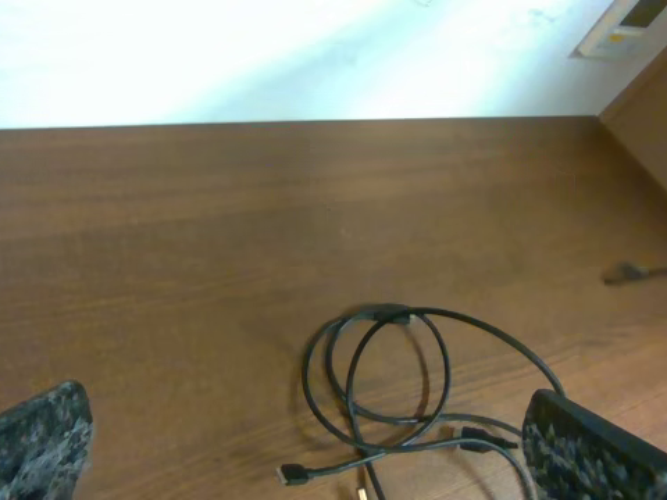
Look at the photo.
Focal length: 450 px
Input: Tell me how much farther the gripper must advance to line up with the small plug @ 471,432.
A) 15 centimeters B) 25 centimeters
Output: B) 25 centimeters
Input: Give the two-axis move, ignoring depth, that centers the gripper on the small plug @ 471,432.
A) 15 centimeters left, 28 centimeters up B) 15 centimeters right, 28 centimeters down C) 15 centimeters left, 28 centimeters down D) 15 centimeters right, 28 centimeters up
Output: B) 15 centimeters right, 28 centimeters down
